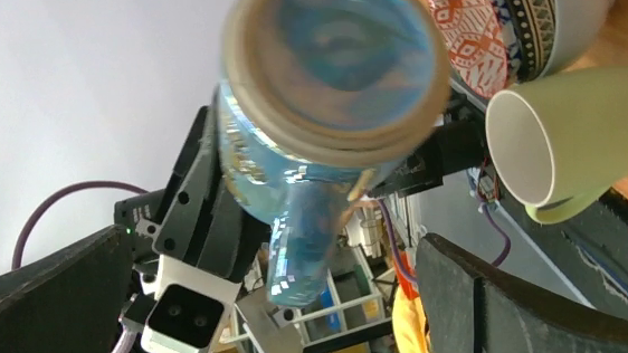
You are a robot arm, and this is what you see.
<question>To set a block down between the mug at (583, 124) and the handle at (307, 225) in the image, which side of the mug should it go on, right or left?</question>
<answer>left</answer>
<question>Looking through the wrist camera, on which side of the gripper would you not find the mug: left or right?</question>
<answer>left</answer>
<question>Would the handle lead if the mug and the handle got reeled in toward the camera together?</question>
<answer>yes</answer>
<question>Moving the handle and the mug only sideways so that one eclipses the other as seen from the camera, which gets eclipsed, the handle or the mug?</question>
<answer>the mug</answer>
